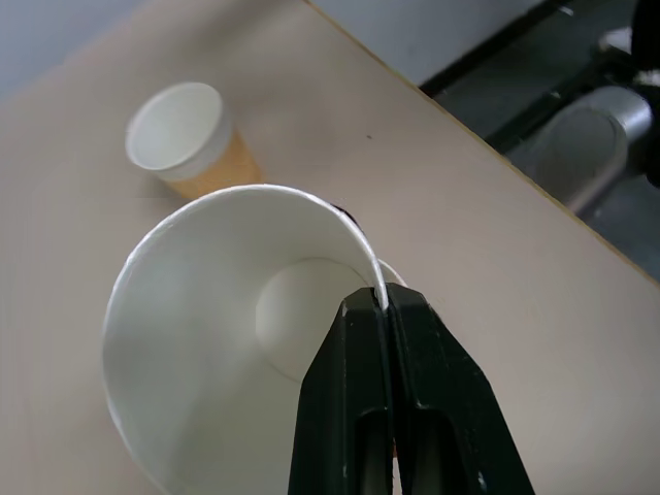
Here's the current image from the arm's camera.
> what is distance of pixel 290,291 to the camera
162 mm
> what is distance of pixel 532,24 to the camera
970 mm
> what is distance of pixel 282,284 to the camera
162 mm
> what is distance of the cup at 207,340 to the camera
136 mm
